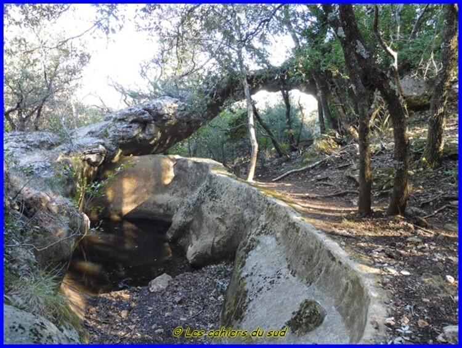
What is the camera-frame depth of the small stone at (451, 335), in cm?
299.0
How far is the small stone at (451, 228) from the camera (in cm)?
540.6
